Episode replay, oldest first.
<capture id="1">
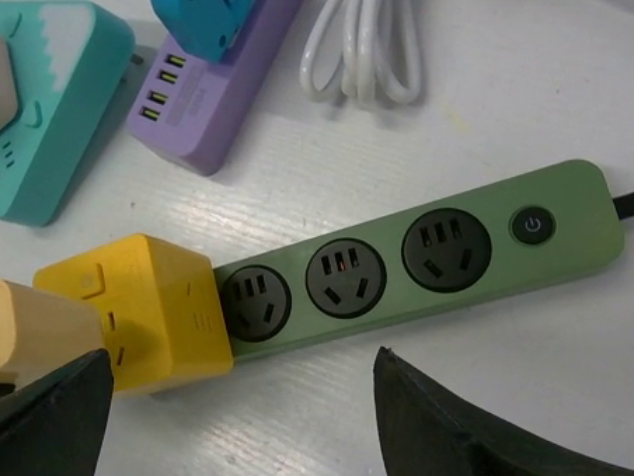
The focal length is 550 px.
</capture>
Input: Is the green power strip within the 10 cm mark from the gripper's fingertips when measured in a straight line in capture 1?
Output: No
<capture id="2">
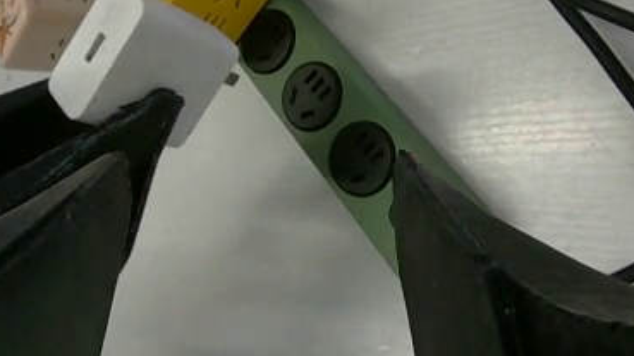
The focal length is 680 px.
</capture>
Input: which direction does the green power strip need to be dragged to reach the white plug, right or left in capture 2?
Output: Left
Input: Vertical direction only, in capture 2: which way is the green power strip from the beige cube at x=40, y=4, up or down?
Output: Down
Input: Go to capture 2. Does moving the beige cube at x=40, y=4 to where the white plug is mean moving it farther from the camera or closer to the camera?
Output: Closer
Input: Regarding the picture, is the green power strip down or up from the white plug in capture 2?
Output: Down
